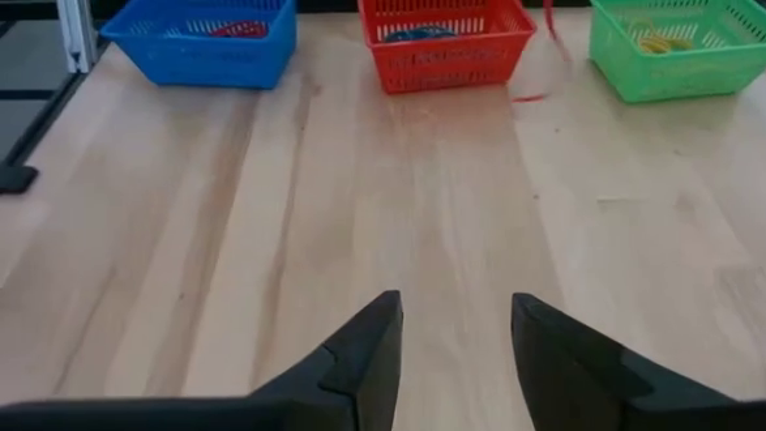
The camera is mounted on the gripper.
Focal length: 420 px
Break down the path from the hand to the blue basket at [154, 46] into its three gripper-frame parts. (in cm)
Answer:
Left 24.6cm, then up 8.2cm, then forward 31.1cm
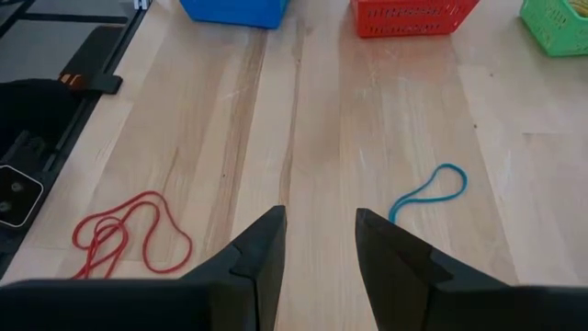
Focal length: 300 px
Break down the path from the hand to the green basket at [558, 27] into its three gripper-frame parts. (in cm)
Answer:
Right 28.7cm, then up 8.6cm, then forward 27.4cm
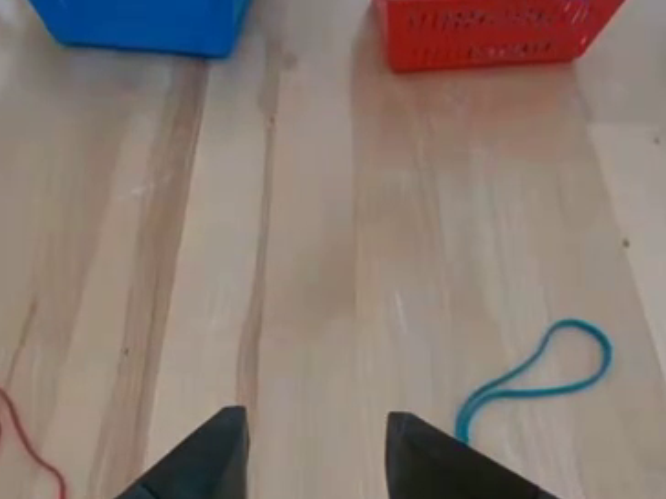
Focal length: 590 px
Break down the path from the hand to the red basket at [443, 33] into its three gripper-frame parts. (in cm)
Answer:
Right 9.7cm, then up 9.8cm, then forward 30.1cm
